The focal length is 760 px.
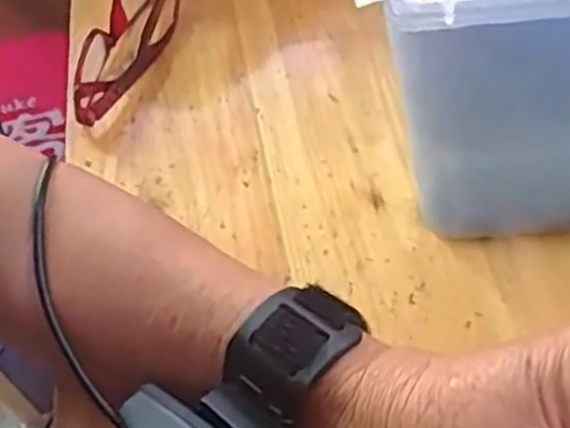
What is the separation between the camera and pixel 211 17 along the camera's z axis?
476 mm

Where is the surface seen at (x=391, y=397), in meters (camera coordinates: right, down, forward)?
(0.032, 0.055, 0.227)

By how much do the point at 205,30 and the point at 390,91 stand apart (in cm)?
12.7

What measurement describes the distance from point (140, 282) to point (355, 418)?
0.314 ft

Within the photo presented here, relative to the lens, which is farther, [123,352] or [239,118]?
[239,118]

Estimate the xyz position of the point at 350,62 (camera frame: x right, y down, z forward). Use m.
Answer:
(0.038, -0.087, 0.436)

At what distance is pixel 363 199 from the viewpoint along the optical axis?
0.368 metres

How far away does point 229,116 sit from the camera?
0.418 m

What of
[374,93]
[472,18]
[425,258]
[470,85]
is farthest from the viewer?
[374,93]

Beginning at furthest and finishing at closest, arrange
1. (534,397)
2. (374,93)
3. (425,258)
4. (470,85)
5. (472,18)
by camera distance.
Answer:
(374,93)
(425,258)
(470,85)
(472,18)
(534,397)

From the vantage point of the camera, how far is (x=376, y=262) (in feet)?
1.130

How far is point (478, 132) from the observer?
0.284m

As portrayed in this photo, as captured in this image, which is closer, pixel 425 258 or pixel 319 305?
pixel 319 305

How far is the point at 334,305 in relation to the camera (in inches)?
10.23

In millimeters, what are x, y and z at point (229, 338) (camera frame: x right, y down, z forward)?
(-19, 43, 264)

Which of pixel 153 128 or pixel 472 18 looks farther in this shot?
pixel 153 128

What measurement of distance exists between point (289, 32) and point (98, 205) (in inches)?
7.85

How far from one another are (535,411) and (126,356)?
0.489 ft

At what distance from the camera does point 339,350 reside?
24.8 centimetres

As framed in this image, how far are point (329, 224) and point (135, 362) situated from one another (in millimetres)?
120

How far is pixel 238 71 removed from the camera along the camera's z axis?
439 millimetres

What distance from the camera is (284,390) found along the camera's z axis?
0.247 meters

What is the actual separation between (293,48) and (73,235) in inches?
8.08
